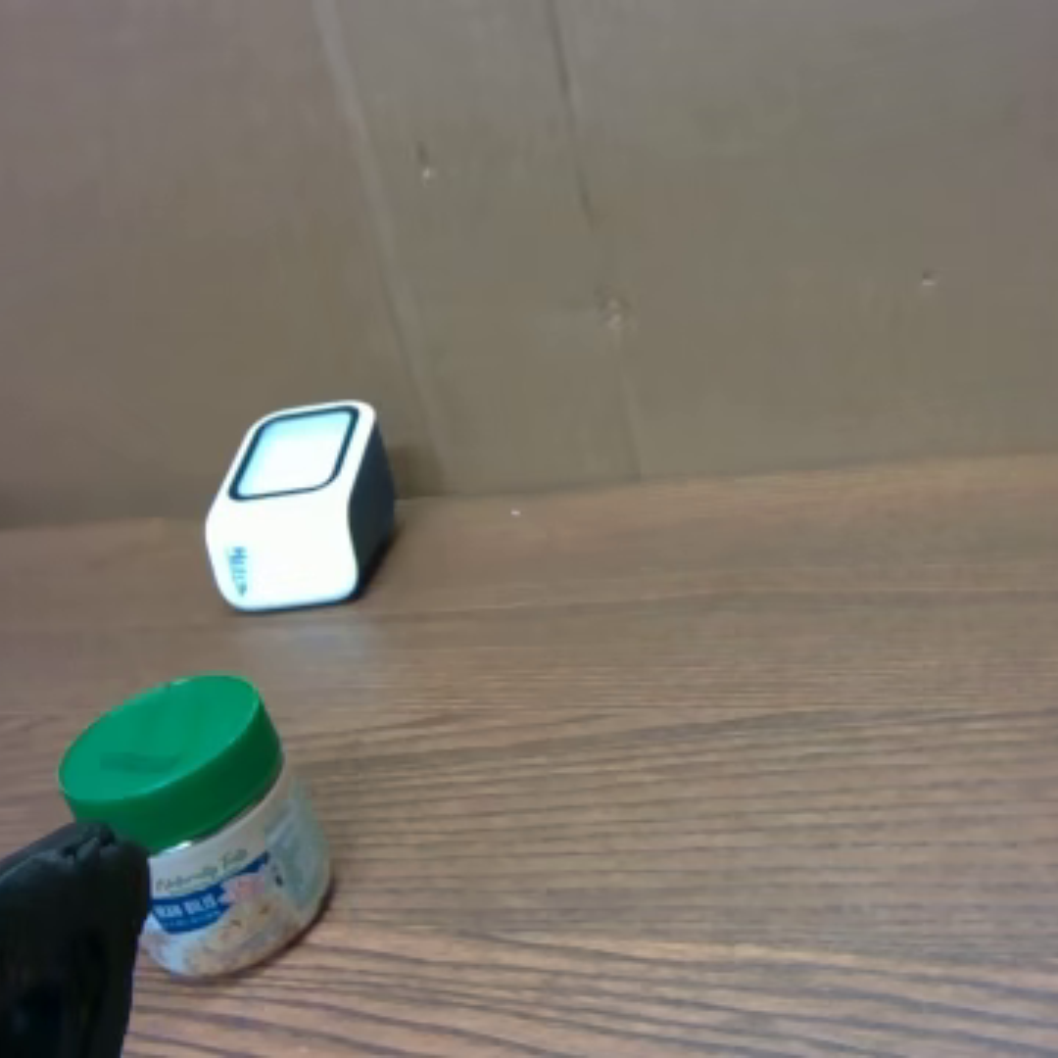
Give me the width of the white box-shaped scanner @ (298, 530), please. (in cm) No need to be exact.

11 centimeters

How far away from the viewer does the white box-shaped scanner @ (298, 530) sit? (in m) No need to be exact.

0.55 meters

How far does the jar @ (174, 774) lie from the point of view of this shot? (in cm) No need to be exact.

30 centimeters

